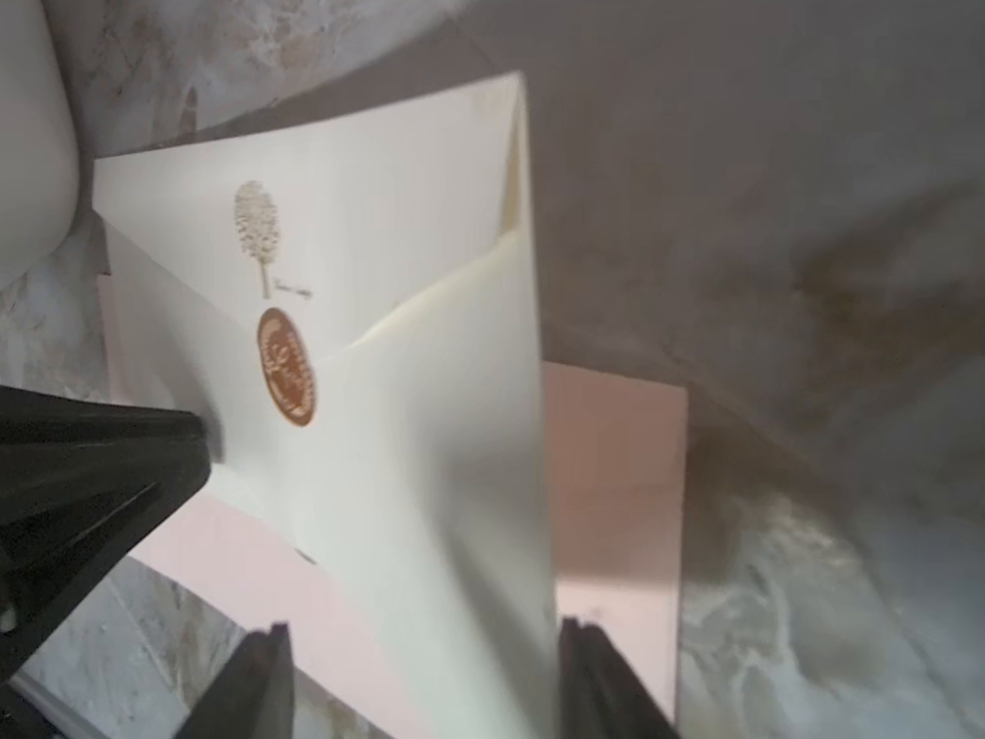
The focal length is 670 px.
For the cream envelope at <321, 256>, the stationary target, which direction must the pink envelope at <614, 422> be moved horizontally in the image? left
To bring the pink envelope at <614, 422> over to the cream envelope at <321, 256>, does the robot need to move it down or up in the image? up
